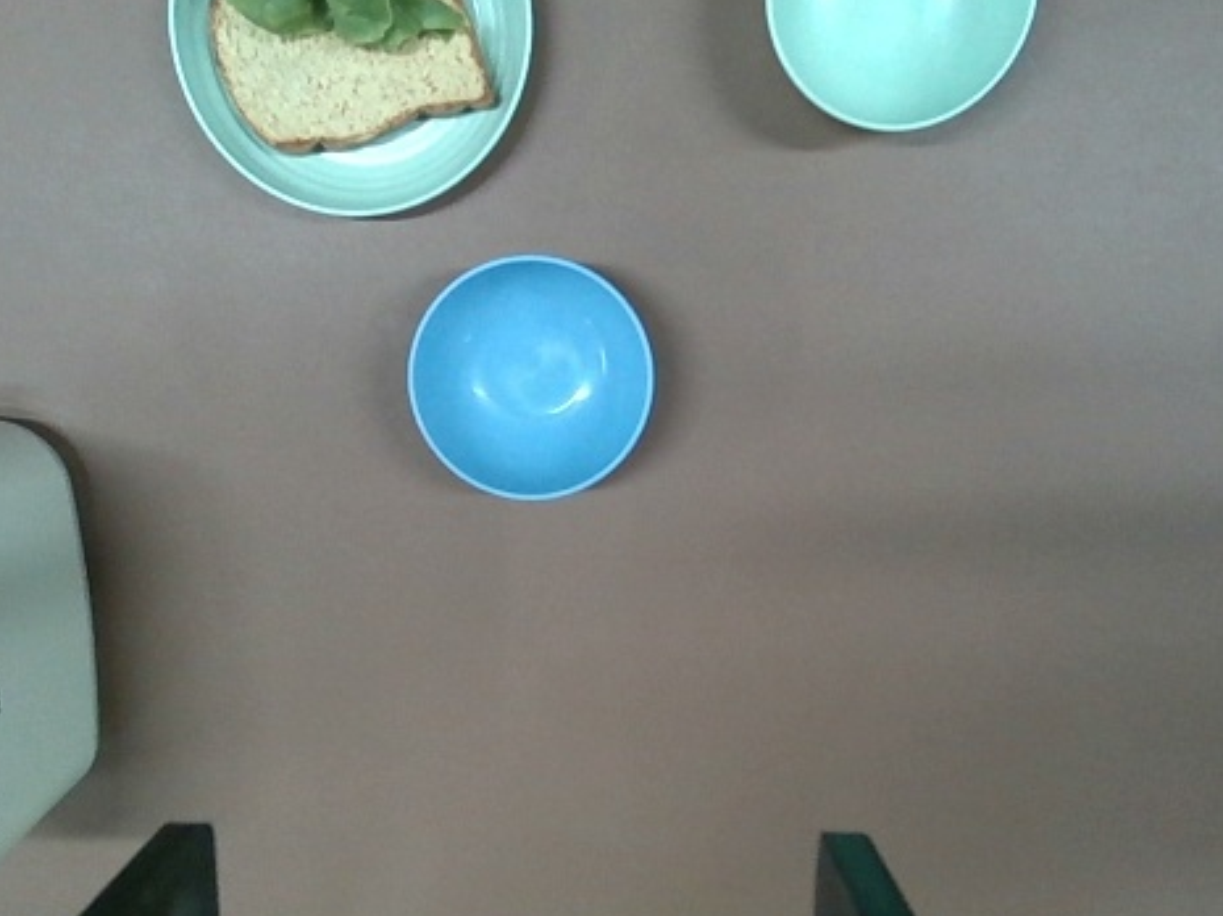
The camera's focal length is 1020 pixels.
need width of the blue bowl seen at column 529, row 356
approximately 0.136 m
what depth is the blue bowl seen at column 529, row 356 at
approximately 0.608 m
